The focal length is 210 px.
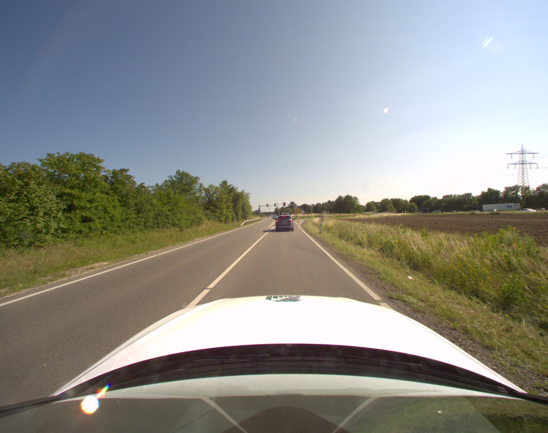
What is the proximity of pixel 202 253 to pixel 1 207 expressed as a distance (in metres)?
6.44

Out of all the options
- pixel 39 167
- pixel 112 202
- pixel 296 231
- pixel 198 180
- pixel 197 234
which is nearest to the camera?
pixel 39 167

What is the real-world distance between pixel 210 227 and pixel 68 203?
1170cm

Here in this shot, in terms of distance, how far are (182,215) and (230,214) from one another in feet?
56.6

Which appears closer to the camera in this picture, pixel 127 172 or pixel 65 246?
pixel 65 246

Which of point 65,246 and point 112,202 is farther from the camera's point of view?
point 112,202

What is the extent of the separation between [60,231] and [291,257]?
9.54 meters

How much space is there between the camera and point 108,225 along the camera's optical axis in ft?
37.4

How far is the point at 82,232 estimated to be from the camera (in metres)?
10.2

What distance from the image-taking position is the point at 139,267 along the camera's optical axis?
6.77m

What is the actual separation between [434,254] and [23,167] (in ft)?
48.5

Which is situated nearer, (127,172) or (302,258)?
(302,258)

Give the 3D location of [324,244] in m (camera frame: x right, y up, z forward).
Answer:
(2.61, -1.42, 10.82)

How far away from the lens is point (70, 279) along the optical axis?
18.1ft

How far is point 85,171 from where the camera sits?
1138 centimetres

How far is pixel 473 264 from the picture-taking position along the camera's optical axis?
4.75 metres

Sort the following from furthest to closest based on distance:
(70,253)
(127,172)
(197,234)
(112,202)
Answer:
(197,234)
(127,172)
(112,202)
(70,253)

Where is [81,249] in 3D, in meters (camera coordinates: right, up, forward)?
(-7.99, -1.34, 9.05)

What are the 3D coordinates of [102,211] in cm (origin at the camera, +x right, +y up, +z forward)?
(-891, 26, 1129)

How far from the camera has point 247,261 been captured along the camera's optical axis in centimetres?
716

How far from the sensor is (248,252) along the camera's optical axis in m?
9.00

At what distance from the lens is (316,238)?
13.5 meters

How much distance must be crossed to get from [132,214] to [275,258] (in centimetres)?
1049
